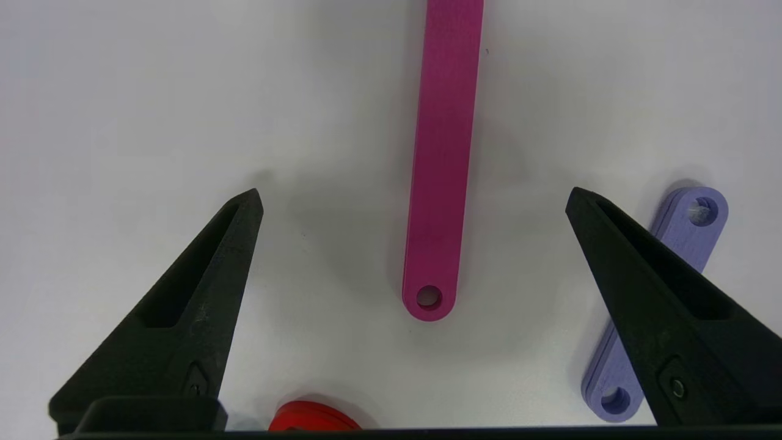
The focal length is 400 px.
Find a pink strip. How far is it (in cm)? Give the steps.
Position in the image: (441, 251)
Edges: (414, 156), (468, 161)
Apparent size = √((468 - 414)² + (161 - 156)²) = 54 px
True size ≈ 1.8 cm
Depth = focal length · true size / apparent size = 400 · 1.8 / 54 = 13.3 cm
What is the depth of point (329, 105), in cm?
14.2
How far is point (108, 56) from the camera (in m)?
0.142
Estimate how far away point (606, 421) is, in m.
0.147
